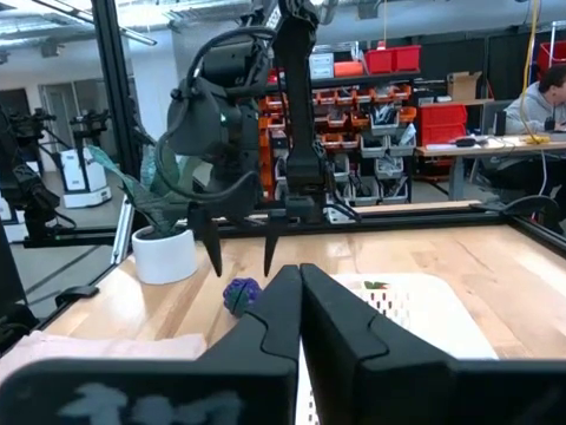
Q1. What distance is point [238, 281] from the camera at? No need to be exact.
A1. 0.5 m

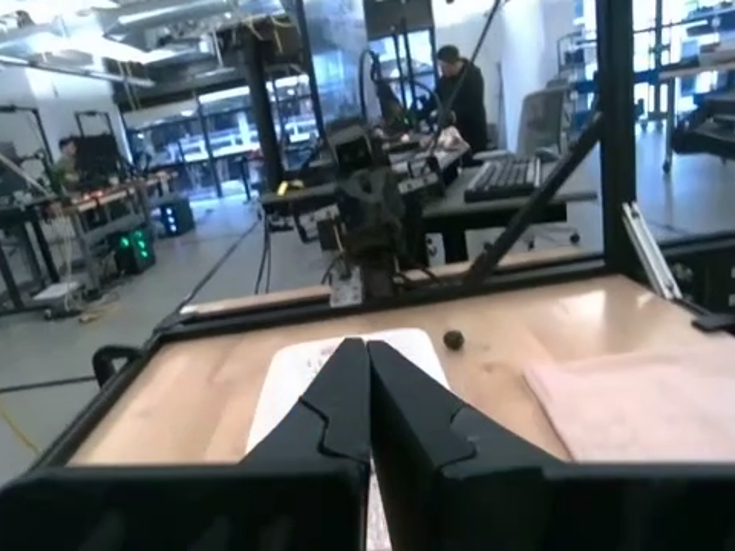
Q2. What distance is point [112, 299] from the camera at? No need to be exact.
A2. 3.9 m

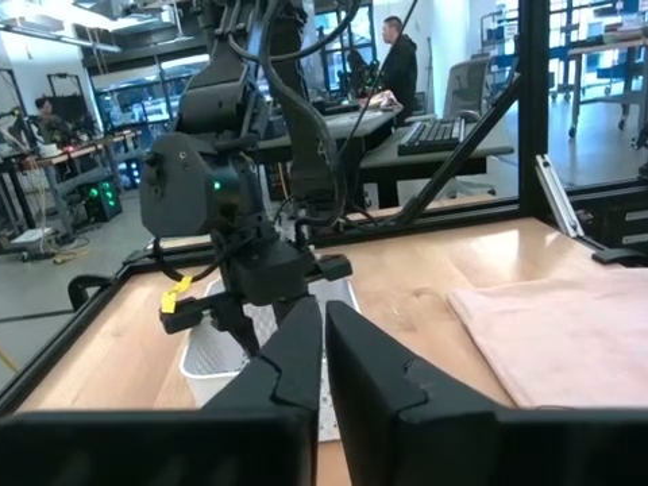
Q3. What distance is point [7, 377] from the camera at? No need to be exact.
A3. 2.0 m

